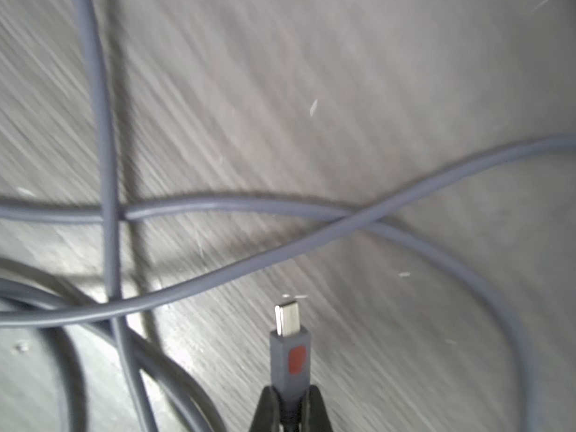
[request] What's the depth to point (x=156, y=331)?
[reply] About 12 cm.
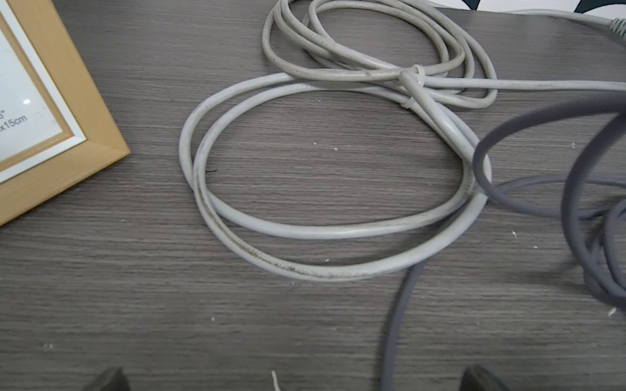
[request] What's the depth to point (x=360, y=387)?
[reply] About 15 cm.
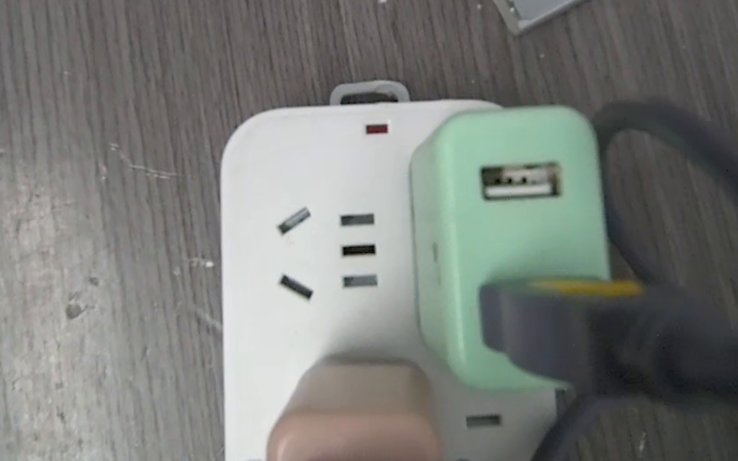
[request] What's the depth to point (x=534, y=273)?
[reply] About 9 cm.
